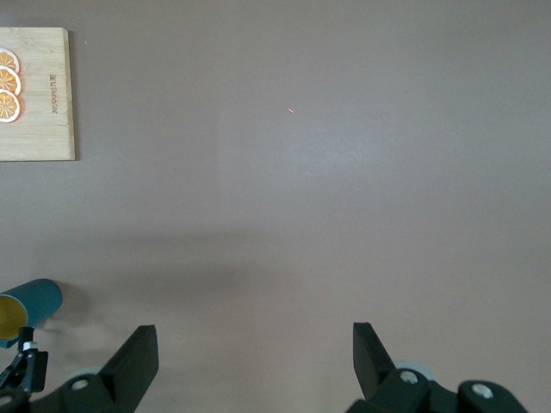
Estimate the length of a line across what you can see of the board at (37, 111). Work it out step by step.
Real span ≈ 23.7 cm
Opposite edges: (37, 27), (37, 160)
Span in the image = 160 - 27 = 133 px
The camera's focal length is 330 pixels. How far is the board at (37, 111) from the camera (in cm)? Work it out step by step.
Distance from the camera = focal length · real span / span in the image = 330 · 23.7 / 133 = 58.8 cm
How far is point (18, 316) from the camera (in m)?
0.61
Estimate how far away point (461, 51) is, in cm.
61.8
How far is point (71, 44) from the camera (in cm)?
61.1
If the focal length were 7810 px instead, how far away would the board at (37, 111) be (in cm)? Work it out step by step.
Distance from the camera = focal length · real span / span in the image = 7810 · 23.7 / 133 = 1391.7 cm
